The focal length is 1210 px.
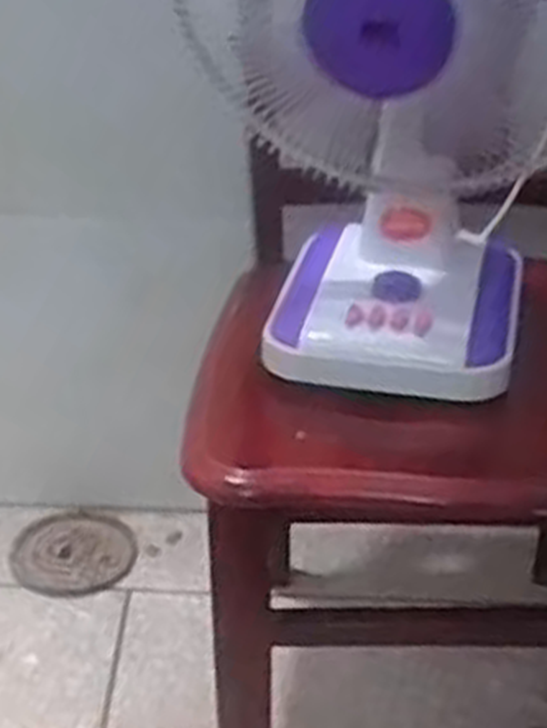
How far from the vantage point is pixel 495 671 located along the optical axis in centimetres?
128.3

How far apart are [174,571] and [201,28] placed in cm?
73.2

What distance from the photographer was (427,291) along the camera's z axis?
0.987m

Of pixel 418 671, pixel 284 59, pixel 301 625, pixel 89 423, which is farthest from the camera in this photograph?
pixel 89 423

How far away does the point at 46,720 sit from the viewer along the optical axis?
1.237 meters

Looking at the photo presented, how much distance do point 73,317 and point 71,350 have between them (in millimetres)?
51

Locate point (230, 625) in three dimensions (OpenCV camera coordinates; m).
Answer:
(-0.035, 0.211, 0.971)

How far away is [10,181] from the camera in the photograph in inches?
57.89

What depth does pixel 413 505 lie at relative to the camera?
87.3 centimetres

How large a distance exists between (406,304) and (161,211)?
47.1 centimetres

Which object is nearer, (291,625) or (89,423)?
(291,625)

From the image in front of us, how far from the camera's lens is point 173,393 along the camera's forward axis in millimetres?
1538

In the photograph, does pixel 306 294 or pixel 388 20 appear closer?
pixel 388 20

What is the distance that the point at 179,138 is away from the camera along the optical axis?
1291mm

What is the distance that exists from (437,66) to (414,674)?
69.1 centimetres

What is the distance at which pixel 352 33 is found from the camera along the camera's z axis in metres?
0.795

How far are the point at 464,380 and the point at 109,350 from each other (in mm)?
683

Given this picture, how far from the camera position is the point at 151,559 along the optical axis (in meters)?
1.453

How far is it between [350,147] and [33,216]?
64.5 centimetres

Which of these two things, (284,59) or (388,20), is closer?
(388,20)

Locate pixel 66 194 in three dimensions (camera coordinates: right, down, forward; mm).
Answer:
(-245, -200, 1439)

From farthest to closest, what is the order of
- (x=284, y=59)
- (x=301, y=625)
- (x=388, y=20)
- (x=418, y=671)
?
(x=418, y=671)
(x=301, y=625)
(x=284, y=59)
(x=388, y=20)

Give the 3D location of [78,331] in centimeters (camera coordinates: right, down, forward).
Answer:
(-24.6, -4.1, 152.0)
